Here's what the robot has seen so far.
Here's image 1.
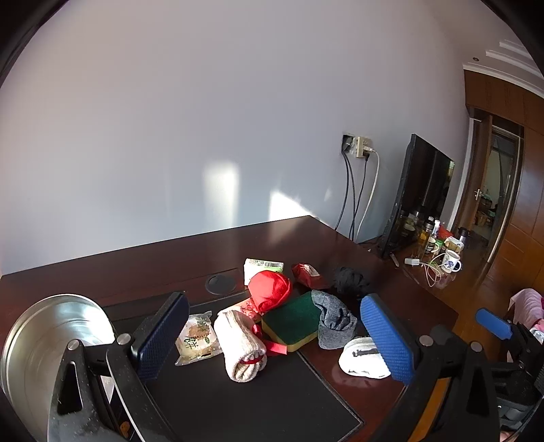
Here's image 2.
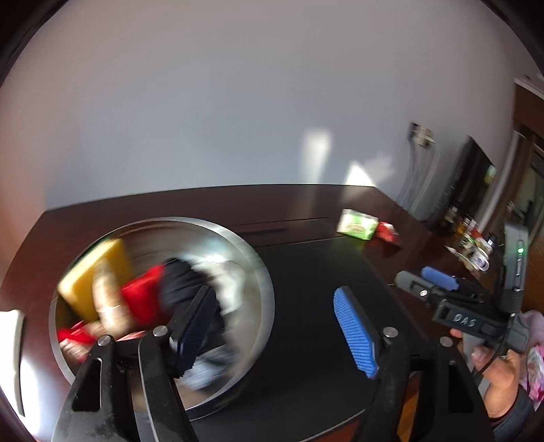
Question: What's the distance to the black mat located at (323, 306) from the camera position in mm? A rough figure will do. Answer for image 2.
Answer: The depth is 289 mm.

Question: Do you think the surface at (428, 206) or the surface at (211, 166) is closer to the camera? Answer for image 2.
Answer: That would be the surface at (211, 166).

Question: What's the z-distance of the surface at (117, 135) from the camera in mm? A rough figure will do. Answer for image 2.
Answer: Approximately 357 mm.

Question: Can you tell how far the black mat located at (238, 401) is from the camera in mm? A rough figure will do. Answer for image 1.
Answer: The camera is 196 mm from the black mat located at (238, 401).

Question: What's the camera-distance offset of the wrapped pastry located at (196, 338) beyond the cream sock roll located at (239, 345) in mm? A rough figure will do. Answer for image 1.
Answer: 44 mm.

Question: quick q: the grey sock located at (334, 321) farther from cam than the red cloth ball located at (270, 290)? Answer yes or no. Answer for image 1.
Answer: No.

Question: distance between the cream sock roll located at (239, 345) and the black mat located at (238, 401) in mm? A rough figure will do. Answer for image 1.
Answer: The distance is about 85 mm.

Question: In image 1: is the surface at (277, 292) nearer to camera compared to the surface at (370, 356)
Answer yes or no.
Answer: No.

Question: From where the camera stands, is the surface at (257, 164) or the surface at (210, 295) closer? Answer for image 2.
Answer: Should be the surface at (210, 295).

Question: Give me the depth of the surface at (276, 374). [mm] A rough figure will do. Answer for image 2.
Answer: It's roughly 202 mm from the lens.

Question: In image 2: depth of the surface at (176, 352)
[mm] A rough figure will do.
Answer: The camera is 65 mm from the surface at (176, 352).

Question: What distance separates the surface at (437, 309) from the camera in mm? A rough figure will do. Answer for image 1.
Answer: 341 mm.

